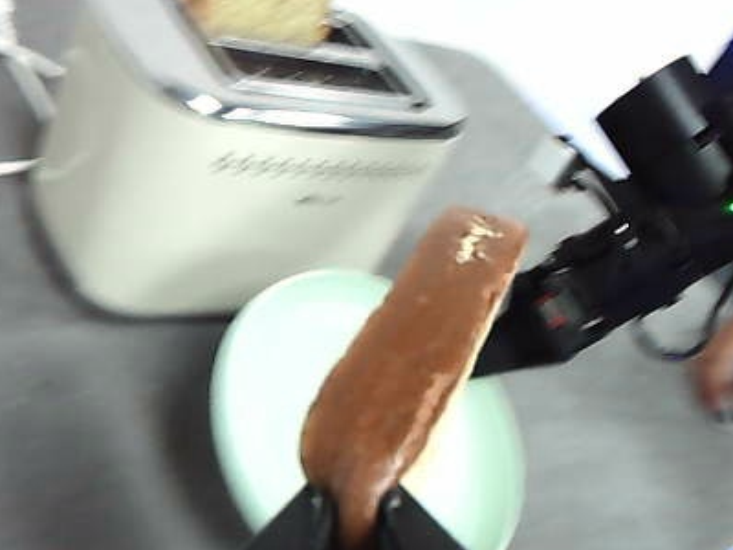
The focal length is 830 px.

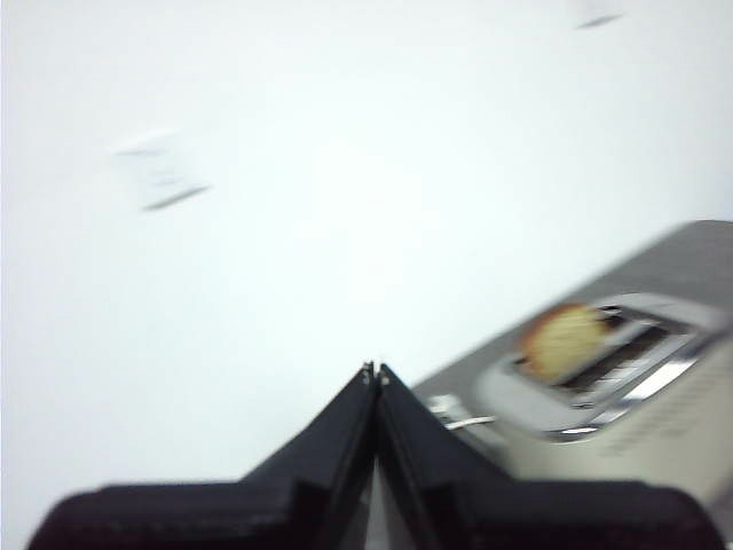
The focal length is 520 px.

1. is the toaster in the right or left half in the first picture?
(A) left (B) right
A
